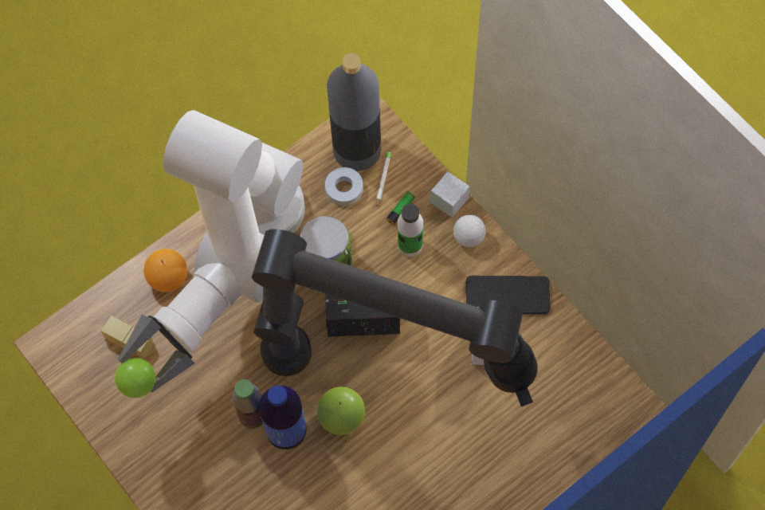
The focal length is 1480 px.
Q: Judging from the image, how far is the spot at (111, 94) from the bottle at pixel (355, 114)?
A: Just about 1.37 metres.
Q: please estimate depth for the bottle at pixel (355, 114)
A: Depth: 2.50 metres.
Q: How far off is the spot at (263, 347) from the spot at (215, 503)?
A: About 0.27 metres, straight-line.
